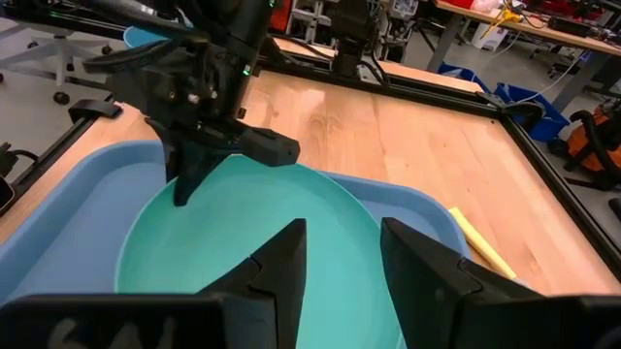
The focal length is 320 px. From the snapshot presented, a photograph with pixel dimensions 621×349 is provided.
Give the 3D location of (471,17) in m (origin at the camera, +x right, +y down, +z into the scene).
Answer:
(1.038, -1.025, 2.016)

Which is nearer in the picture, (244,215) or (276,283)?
(276,283)

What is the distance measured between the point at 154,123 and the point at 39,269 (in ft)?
0.544

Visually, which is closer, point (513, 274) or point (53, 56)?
point (513, 274)

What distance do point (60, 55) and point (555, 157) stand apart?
341.8cm

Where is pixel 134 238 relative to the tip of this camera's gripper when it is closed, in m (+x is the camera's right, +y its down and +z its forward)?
(-0.149, 0.031, 0.136)

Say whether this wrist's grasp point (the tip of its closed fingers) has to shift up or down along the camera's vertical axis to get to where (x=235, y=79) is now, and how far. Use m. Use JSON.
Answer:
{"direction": "up", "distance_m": 0.097}

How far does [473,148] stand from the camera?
580mm

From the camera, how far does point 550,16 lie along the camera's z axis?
7.198 feet

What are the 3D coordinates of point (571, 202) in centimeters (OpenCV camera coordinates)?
(41.5, 4.2, 49.6)

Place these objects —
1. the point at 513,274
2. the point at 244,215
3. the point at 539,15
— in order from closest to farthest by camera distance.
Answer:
1. the point at 244,215
2. the point at 513,274
3. the point at 539,15

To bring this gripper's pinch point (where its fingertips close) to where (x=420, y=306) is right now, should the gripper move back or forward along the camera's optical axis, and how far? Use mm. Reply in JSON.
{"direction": "back", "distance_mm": 34}

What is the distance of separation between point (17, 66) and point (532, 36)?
3.214 m

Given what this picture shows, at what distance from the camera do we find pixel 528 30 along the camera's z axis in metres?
2.011

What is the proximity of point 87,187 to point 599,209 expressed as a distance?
2.699m

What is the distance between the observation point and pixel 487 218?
17.62 inches

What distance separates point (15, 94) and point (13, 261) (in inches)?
78.65

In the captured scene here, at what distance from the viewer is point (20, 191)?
1.060 ft

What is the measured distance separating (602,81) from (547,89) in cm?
97.6

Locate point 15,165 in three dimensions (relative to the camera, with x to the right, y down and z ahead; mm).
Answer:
(-331, -12, 348)

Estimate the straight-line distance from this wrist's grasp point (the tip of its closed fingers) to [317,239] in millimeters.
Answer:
230

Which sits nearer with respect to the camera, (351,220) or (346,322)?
(346,322)

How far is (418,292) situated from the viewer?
0.076 metres

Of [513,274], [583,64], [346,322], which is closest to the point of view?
[346,322]

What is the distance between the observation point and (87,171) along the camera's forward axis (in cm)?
34.0

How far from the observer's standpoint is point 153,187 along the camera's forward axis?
0.363 m

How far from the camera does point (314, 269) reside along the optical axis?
0.319m
